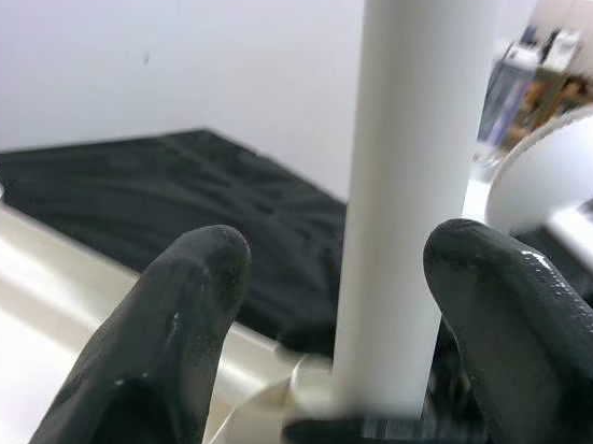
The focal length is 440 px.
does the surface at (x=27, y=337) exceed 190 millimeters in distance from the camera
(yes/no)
yes

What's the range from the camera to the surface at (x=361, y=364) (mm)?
approximately 158 millimeters

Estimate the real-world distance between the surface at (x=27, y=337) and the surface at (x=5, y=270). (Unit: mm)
approximately 50 millimeters

